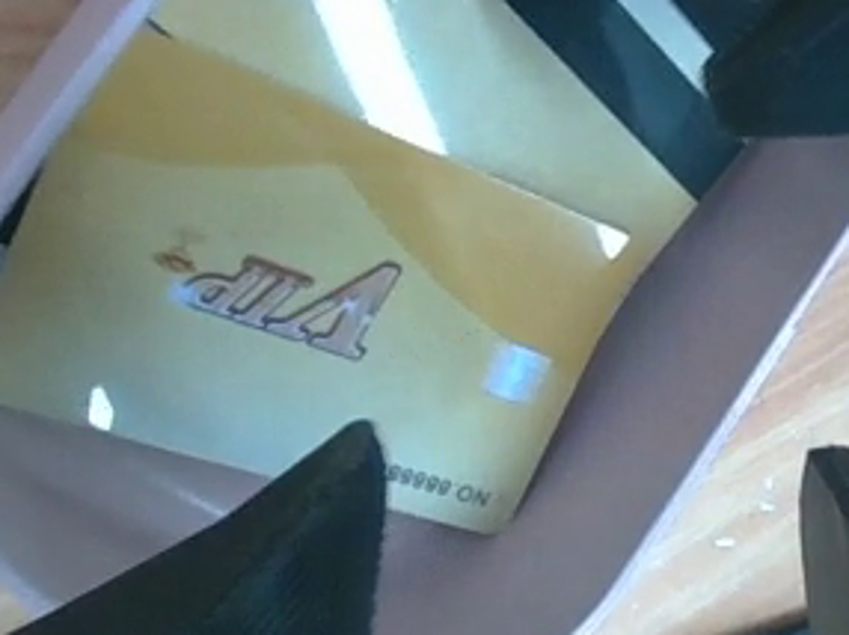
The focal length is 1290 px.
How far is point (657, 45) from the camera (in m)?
0.197
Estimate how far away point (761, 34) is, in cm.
15.4
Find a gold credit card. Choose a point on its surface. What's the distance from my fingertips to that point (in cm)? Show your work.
Where the fingertips would meet: at (598, 461), depth ≈ 14.9 cm
Gold credit card: at (271, 280), depth ≈ 17.9 cm
Forward = object depth - fingertip depth = 17.9 - 14.9 = 3.0 cm
Right of the fingertips ≈ -4.6 cm
Down from the fingertips ≈ -2.1 cm
Total distance = √(forward² + right² + down²) = √(3.0² + (-4.6)² + (-2.1)²) = 5.9 cm
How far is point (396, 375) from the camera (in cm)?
19.2
